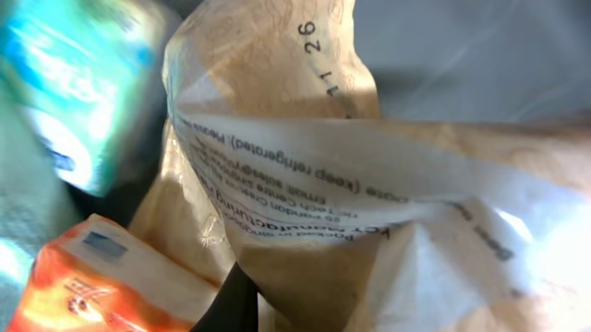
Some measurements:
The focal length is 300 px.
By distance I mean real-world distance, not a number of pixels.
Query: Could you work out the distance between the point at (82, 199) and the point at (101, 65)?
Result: 6.0 cm
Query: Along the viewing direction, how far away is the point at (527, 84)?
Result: 12.5 cm
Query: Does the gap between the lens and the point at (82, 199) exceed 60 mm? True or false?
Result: True
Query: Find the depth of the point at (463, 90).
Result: 12.7 cm
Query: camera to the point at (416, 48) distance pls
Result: 12.4 cm
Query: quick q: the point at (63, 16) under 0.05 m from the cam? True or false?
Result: False
